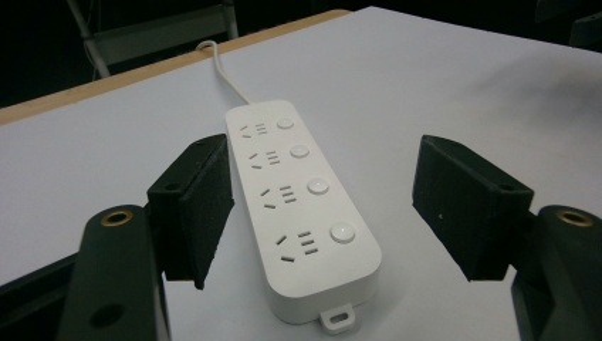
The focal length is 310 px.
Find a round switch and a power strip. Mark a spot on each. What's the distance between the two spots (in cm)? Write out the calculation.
Round switch: pixel (341, 230), depth ~ 19.0 cm
Power strip: pixel (320, 253), depth ~ 18.0 cm
Difference across the image ~ 1.8 cm
Depth difference = 19.0 - 18.0 = 1.0 cm
Straight-line distance = sqrt(difference across the image**2 + depth difference**2) = sqrt(1.8**2 + 1.0**2) = 2.1 cm
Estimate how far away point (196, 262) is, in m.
0.079
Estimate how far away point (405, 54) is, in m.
0.472
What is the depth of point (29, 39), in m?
1.478
